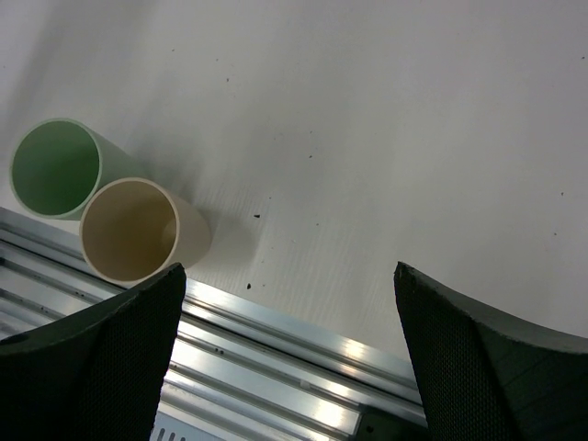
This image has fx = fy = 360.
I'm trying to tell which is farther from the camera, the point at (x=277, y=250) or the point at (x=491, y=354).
The point at (x=277, y=250)

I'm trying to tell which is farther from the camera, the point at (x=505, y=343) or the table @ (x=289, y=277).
The table @ (x=289, y=277)

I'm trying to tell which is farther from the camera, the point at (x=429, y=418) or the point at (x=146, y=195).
The point at (x=146, y=195)

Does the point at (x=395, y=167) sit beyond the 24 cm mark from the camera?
Yep

